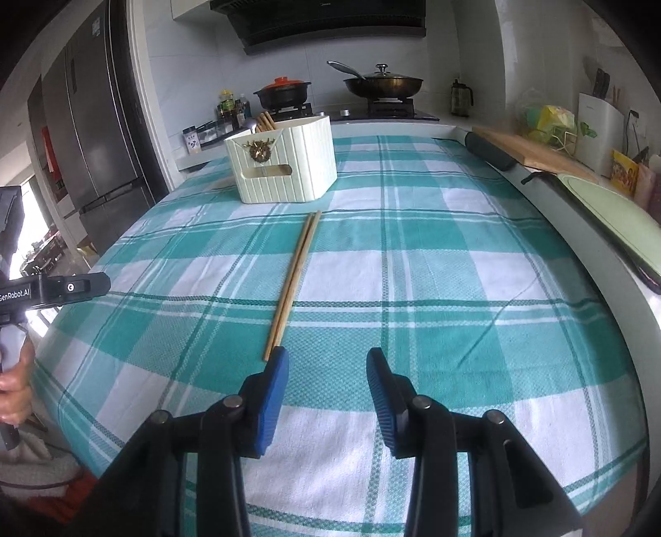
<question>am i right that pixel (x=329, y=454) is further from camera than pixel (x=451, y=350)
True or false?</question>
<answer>false</answer>
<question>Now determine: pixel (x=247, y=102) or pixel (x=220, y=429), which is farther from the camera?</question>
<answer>pixel (x=247, y=102)</answer>
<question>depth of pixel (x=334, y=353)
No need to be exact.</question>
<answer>0.19 m</answer>
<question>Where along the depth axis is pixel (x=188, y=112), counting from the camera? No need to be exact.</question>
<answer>0.80 m</answer>
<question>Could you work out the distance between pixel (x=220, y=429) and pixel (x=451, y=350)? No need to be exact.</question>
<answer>0.17 m</answer>
